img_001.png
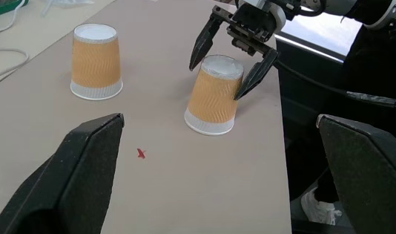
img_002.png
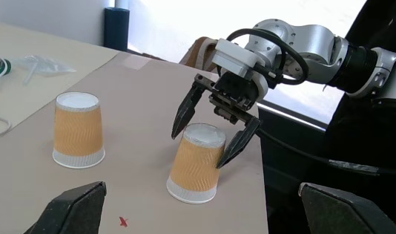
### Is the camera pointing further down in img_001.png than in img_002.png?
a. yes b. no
a

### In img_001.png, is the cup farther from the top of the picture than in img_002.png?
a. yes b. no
b

